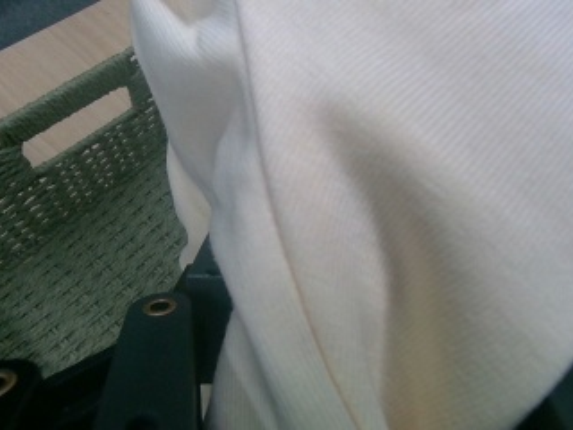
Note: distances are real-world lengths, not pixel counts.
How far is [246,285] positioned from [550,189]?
47 millimetres

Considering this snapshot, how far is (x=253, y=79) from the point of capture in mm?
62

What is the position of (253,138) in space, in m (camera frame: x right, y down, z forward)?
(-0.005, -0.012, 0.062)

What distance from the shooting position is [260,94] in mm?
61

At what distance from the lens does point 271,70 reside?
6.1 centimetres

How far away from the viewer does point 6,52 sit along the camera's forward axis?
1.278ft

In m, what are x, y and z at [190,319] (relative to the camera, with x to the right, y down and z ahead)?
(-0.018, 0.020, 0.074)

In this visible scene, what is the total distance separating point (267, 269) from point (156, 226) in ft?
0.90

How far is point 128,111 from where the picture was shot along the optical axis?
283mm

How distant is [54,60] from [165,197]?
0.20 meters

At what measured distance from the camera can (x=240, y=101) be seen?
65 mm

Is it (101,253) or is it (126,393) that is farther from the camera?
(101,253)

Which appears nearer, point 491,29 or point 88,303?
point 491,29

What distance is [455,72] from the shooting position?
0.193 feet

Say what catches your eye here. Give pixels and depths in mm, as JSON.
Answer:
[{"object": "cloth", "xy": [412, 199], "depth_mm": 56}]

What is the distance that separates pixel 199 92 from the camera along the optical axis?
0.07 m

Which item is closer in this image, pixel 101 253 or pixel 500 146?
pixel 500 146

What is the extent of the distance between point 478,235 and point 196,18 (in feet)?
0.21
